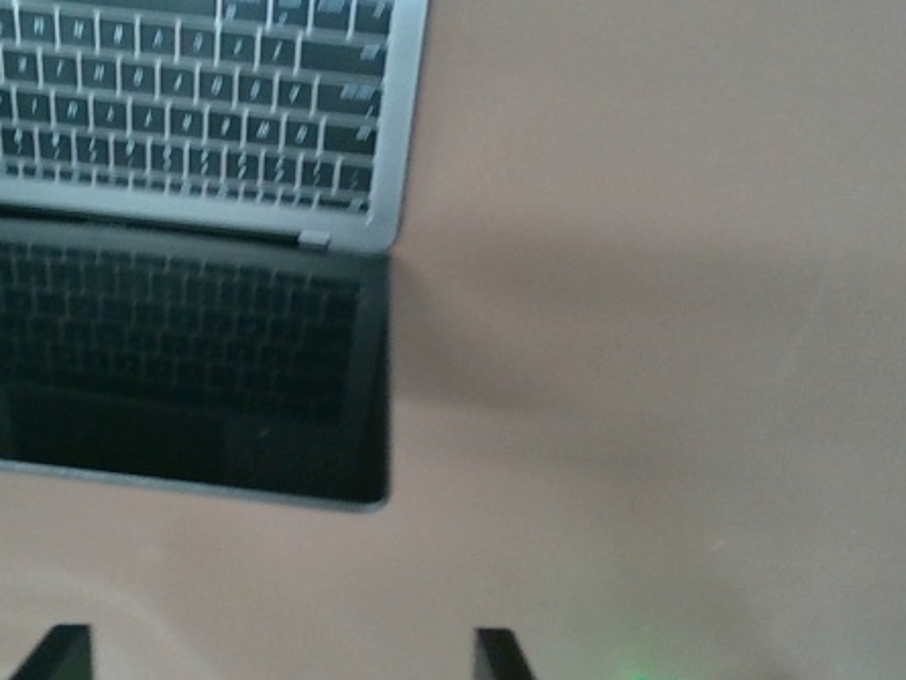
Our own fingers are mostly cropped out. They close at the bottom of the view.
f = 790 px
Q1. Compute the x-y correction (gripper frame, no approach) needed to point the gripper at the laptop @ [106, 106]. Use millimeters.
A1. 101 mm to the left; 162 mm up

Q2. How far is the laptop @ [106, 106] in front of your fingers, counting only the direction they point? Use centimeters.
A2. roughly 24 cm

